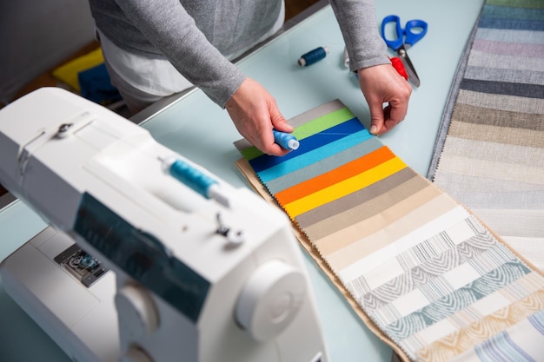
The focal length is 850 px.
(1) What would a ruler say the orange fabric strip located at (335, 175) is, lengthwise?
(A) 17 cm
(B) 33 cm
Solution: A
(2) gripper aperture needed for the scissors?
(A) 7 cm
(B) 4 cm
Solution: A
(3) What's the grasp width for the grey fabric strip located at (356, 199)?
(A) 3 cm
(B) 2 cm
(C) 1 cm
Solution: A
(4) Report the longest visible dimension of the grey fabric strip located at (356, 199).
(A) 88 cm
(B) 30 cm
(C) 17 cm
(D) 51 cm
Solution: C
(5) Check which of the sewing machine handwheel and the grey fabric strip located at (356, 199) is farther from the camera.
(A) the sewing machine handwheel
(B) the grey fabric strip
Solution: B
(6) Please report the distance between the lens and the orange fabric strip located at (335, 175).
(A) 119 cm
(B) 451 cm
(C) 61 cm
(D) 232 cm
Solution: A
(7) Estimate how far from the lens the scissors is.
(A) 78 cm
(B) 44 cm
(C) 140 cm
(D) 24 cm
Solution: C
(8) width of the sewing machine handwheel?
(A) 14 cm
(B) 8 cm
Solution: B
